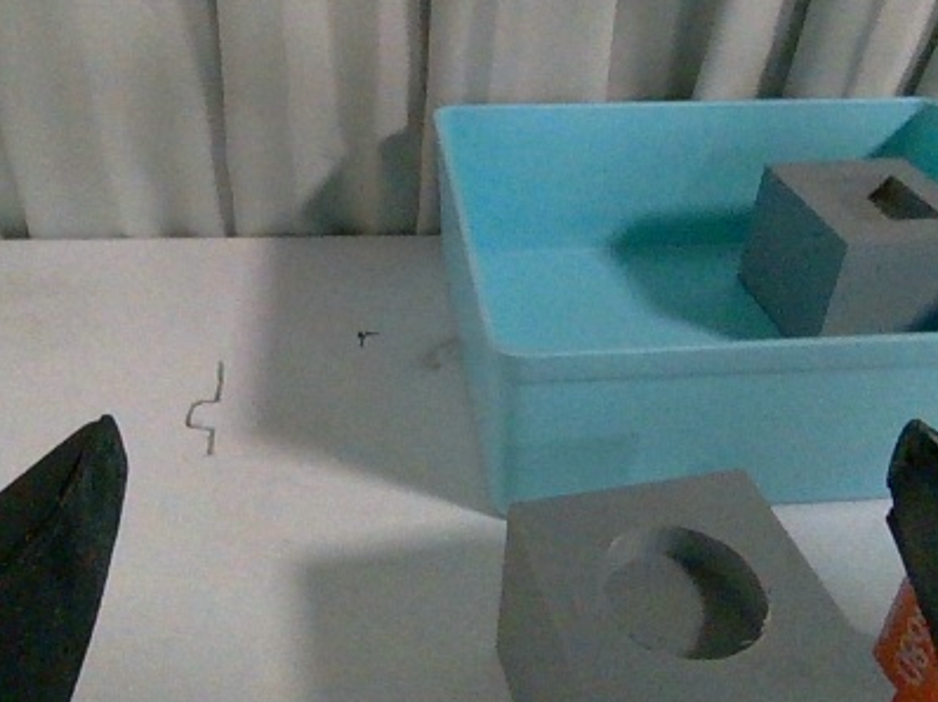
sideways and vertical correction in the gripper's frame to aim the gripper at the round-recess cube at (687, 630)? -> 8.2 centimeters right, 18.8 centimeters down.
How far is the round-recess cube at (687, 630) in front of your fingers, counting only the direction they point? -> 11.7 centimeters.
